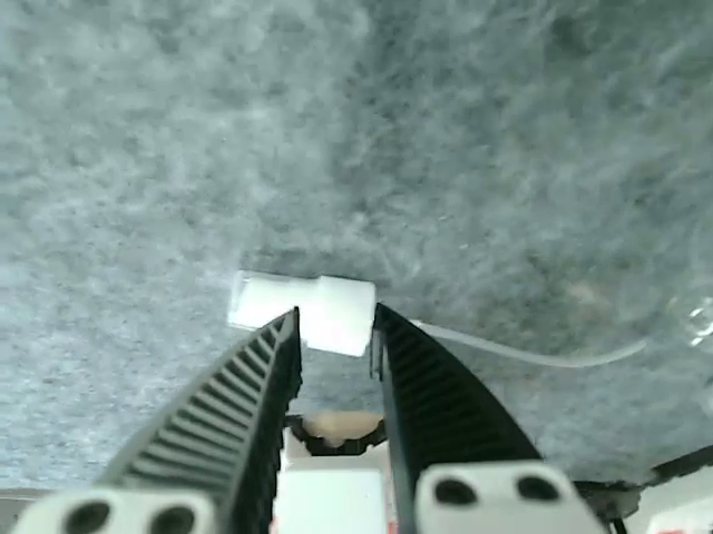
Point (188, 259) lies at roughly 0.150 meters from the camera.
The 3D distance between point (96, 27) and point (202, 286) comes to 0.080 meters.
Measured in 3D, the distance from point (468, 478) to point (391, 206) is 0.073 meters.
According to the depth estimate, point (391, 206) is 0.131 meters from the camera.
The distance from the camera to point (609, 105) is 0.107 meters.
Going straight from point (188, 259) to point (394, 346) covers 0.070 meters.
